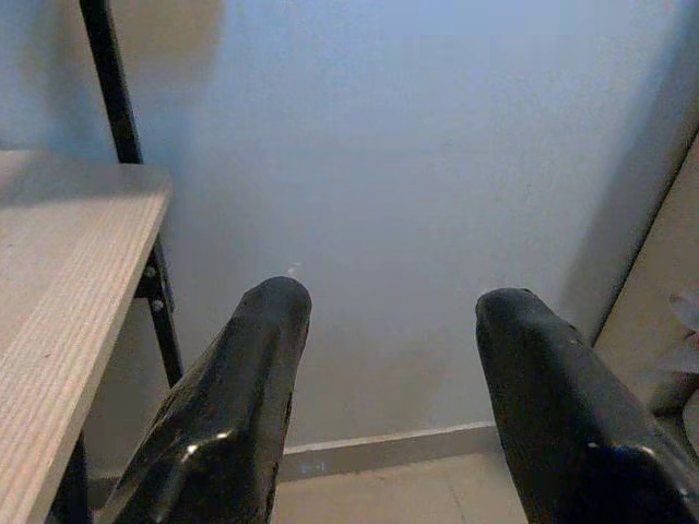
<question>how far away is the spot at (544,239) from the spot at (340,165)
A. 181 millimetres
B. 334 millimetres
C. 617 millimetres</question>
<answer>B. 334 millimetres</answer>
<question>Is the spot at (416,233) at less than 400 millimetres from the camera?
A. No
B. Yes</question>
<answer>A. No</answer>
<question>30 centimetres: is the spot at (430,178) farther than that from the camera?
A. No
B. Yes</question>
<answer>B. Yes</answer>
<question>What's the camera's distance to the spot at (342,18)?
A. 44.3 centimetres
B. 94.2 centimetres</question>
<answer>A. 44.3 centimetres</answer>
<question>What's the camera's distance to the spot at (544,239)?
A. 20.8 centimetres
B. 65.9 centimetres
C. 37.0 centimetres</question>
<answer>B. 65.9 centimetres</answer>
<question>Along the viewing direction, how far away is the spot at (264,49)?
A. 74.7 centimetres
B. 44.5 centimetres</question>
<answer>B. 44.5 centimetres</answer>
